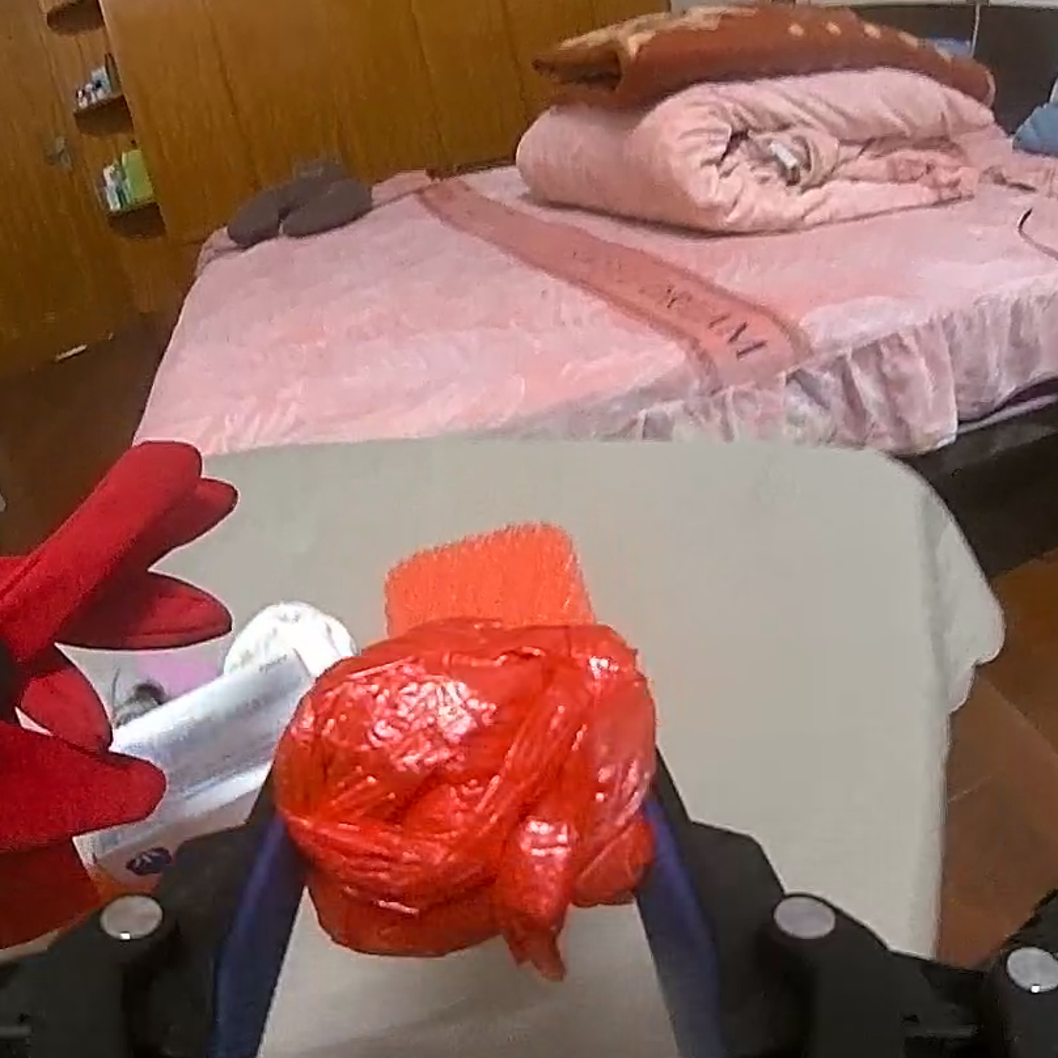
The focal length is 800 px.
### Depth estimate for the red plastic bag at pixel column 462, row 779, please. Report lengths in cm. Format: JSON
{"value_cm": 9.9}

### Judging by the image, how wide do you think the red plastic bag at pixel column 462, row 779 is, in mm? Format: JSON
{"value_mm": 49}

